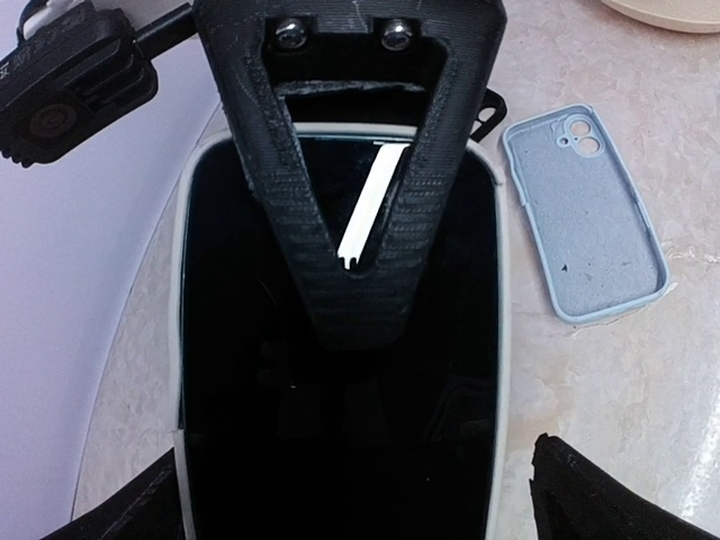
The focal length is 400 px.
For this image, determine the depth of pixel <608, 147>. about 0.229 m
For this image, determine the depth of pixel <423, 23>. about 0.067 m
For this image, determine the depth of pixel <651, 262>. about 0.194 m
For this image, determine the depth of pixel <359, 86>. about 0.078 m
